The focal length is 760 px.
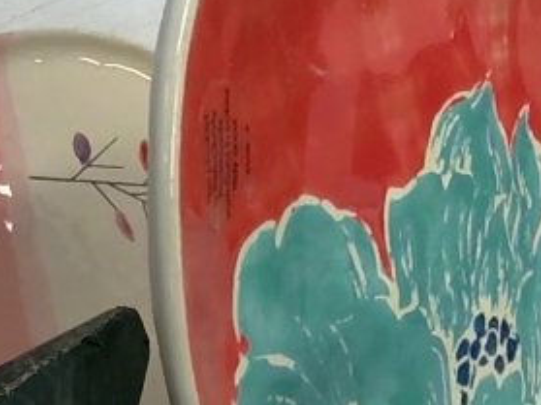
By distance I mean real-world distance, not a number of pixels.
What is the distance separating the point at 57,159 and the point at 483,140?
16.0cm

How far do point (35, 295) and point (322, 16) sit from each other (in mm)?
161

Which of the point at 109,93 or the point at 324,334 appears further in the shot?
the point at 109,93

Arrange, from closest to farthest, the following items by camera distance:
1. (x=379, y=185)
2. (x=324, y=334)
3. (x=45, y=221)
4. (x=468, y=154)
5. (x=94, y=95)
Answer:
(x=324, y=334) → (x=379, y=185) → (x=468, y=154) → (x=45, y=221) → (x=94, y=95)

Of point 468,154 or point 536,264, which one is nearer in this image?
point 468,154

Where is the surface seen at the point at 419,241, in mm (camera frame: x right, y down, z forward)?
(36, 9, 181)

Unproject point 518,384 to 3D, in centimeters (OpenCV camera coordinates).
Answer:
(7.2, 5.3, 21.1)

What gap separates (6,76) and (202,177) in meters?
0.200

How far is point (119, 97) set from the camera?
0.321 m

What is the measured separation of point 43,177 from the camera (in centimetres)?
28.7

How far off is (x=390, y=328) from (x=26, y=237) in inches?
6.05

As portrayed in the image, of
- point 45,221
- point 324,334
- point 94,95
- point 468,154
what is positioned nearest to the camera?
point 324,334

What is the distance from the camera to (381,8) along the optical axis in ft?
0.559

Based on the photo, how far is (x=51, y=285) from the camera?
0.273m

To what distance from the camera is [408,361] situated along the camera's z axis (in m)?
0.173

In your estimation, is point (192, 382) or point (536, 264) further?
point (536, 264)

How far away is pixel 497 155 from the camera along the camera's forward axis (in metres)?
0.215

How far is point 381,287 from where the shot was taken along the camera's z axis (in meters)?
0.167

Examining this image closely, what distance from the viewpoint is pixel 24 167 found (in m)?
0.284

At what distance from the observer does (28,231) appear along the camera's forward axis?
27.6cm

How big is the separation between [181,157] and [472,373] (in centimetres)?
11.9

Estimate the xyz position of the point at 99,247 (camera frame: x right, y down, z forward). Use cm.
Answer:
(-6.2, 1.7, 29.0)

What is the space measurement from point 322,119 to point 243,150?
0.030 meters
